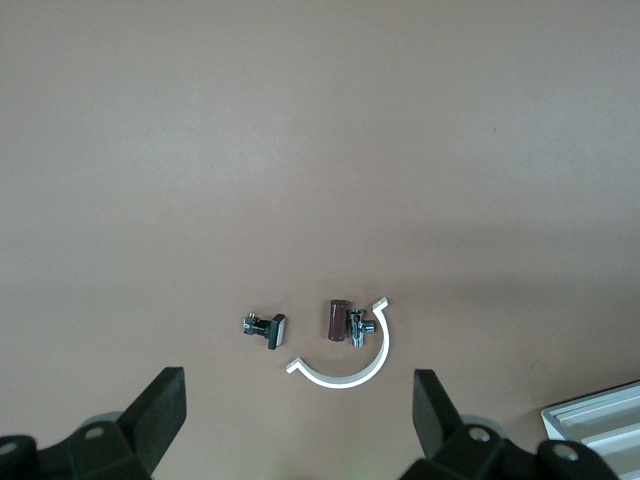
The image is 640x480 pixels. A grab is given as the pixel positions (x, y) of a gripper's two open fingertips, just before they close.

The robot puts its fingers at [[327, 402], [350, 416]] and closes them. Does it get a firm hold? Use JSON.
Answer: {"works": false, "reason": "misses"}

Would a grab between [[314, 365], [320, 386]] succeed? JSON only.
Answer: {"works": false, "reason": "off_balance"}

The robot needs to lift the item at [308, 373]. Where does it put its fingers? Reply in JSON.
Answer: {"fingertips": [[360, 355], [381, 379]]}

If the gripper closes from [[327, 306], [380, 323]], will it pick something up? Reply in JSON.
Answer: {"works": false, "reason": "blocked"}

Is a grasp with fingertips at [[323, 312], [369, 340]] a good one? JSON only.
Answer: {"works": true}

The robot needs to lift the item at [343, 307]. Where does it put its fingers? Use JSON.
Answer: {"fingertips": [[342, 344], [358, 302]]}

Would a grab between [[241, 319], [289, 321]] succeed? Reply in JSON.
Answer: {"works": true}

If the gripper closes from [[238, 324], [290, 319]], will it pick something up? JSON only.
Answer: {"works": true}

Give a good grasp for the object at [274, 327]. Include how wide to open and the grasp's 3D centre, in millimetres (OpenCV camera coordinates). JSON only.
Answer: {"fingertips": [[264, 306], [272, 355]], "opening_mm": 85, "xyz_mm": [-89, 142, 632]}

